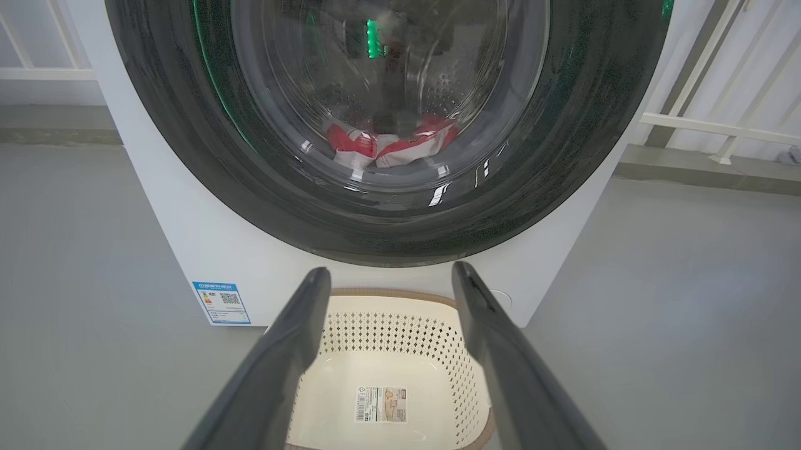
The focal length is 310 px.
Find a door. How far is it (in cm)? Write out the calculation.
Position in the image: (188, 155)
Edge pixels: (161, 133), (622, 133)
Span in the image = 622 - 161 = 461 px
Physical span ≈ 44.4 cm
Distance from the camera = focal length × physical span / span in the image = 310 × 44.4 / 461 = 29.9 cm
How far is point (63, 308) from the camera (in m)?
0.528
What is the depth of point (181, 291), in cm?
58.0
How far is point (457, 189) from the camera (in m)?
0.351
